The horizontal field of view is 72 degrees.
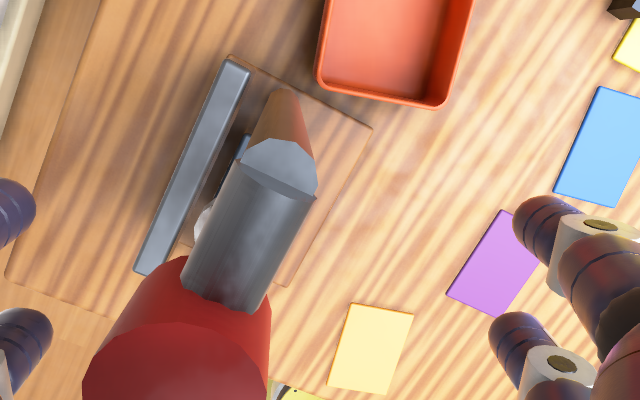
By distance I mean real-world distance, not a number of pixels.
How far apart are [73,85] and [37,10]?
0.856m

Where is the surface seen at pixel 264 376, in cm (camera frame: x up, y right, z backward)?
(-4.8, -1.5, -12.1)

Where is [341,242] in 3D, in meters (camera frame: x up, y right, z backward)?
(-0.036, 0.018, -0.374)

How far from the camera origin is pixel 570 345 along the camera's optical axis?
1.389 feet

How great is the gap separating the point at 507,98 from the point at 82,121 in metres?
0.323

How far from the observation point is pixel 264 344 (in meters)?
0.131

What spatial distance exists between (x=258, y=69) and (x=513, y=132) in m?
0.206

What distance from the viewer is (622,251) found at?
134mm

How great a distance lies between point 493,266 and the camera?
387mm

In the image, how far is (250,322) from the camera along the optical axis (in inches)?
5.03

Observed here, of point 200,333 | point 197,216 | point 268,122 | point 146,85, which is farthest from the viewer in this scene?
point 197,216

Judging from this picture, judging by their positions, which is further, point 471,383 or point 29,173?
point 29,173

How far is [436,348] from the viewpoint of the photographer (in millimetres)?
414

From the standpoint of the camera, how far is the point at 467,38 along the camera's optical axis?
33.1 cm

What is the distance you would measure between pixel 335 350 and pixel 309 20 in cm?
28.1

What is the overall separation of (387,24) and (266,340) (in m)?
0.260

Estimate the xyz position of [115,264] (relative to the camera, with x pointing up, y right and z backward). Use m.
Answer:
(-0.053, -0.168, -0.366)

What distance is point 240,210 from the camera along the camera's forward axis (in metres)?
0.117

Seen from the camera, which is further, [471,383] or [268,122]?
[471,383]

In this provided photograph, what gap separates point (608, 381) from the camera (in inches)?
3.42

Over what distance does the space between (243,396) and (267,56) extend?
0.853 feet

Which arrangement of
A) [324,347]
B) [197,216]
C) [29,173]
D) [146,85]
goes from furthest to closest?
[29,173]
[324,347]
[197,216]
[146,85]

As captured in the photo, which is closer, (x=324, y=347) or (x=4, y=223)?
(x=4, y=223)
